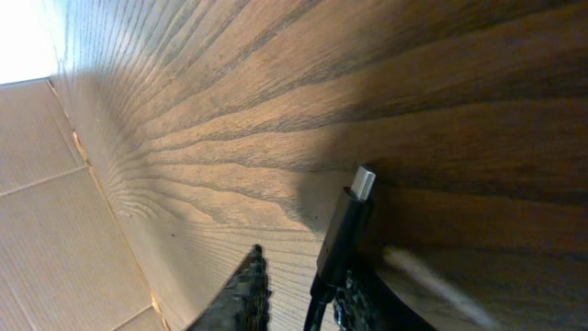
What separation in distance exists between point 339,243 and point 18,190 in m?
0.807

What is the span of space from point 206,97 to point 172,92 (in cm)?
3.7

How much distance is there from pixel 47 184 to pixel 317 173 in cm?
78.6

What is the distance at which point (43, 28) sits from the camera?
44.3 cm

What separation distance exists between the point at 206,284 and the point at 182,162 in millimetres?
130

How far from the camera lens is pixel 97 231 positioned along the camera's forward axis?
0.694 metres

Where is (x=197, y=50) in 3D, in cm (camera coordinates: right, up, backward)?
(-3.7, 4.4, -11.5)

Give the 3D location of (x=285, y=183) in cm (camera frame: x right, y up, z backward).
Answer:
(-0.2, -0.7, -10.4)

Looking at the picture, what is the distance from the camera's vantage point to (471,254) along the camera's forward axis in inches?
2.40

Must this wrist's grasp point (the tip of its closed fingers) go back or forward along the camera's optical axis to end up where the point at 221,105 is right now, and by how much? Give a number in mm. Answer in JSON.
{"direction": "forward", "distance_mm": 22}

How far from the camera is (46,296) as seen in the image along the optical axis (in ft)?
2.067

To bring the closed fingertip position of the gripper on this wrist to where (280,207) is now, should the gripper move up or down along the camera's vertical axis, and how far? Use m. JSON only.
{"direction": "up", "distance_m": 0.019}

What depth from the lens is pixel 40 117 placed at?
2.161 feet

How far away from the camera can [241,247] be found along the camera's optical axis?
0.525ft

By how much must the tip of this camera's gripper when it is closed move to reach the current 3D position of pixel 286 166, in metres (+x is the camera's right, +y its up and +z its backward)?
(-0.002, 0.034, -0.004)

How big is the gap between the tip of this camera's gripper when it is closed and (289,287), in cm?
4.2

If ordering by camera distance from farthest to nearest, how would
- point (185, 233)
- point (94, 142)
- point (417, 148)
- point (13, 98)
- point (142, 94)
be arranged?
point (13, 98)
point (94, 142)
point (185, 233)
point (142, 94)
point (417, 148)

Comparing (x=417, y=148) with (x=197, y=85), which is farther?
(x=197, y=85)

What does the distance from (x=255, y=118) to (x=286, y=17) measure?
0.037 m

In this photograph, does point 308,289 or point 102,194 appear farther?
point 102,194

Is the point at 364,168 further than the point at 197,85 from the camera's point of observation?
No

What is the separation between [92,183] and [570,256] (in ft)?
2.723

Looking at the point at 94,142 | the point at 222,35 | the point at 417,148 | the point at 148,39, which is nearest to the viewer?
the point at 417,148

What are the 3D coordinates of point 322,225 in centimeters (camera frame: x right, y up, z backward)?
(1.0, -2.0, -9.6)

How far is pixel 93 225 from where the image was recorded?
0.689 metres

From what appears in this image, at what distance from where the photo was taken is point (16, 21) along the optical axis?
47.5 cm

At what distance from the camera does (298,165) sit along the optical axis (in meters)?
0.094
